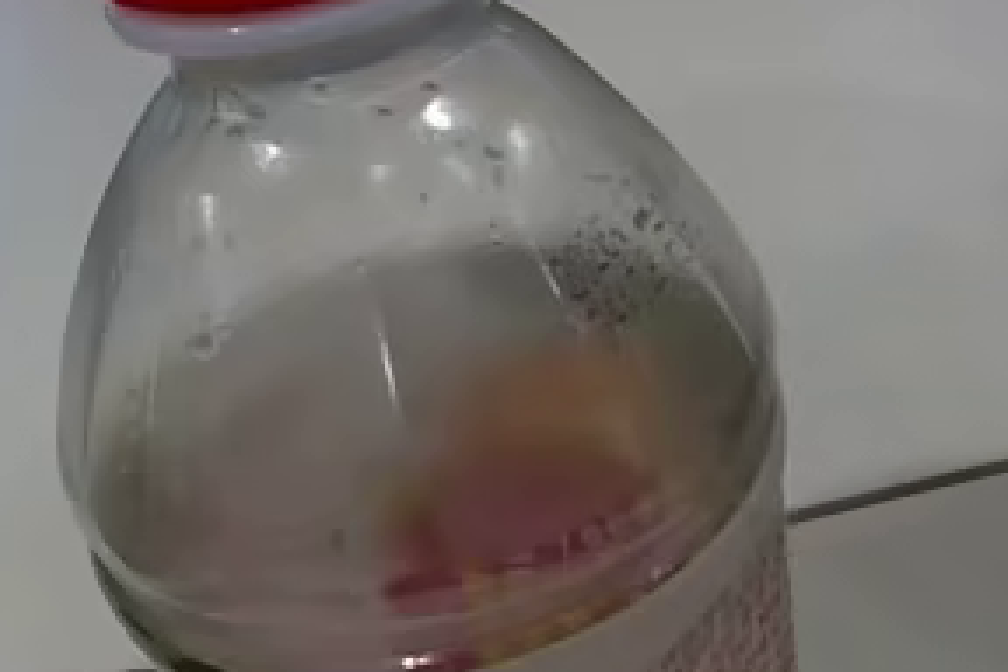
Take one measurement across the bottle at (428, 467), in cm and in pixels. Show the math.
Physical size ≈ 6.1 cm
Endpoints: (81, 517), (780, 417)
Size in the image = √((780 - 81)² + (517 - 417)²) = 706 px
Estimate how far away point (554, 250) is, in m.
0.105
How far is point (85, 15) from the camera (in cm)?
68.7
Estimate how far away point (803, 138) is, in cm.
46.5
